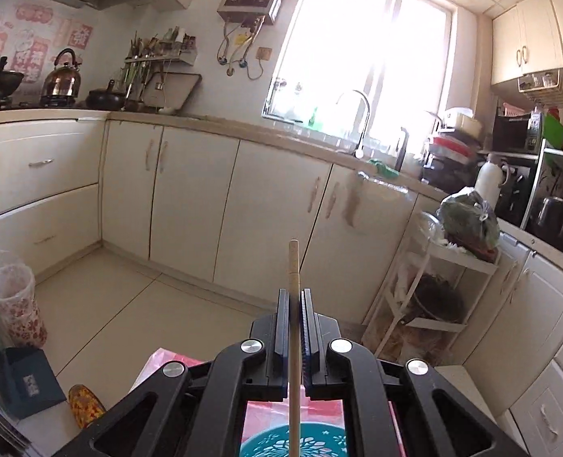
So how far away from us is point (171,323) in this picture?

Close to 92.5 cm.

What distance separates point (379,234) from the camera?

Around 86.5 cm.

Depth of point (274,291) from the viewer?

Point (274,291) sits about 111.3 cm away.

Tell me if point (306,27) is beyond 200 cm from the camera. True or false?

False.

